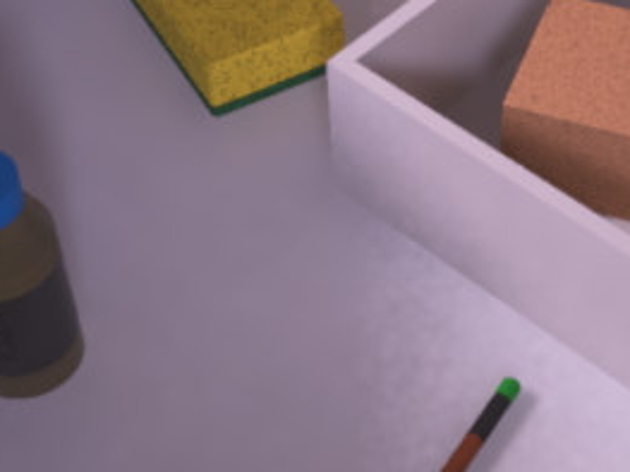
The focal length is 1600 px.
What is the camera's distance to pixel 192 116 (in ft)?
2.407

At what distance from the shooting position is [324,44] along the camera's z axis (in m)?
0.732

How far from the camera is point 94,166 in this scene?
71.6 cm

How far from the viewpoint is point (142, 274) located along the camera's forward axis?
0.674 metres

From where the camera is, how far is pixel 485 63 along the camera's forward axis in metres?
0.727
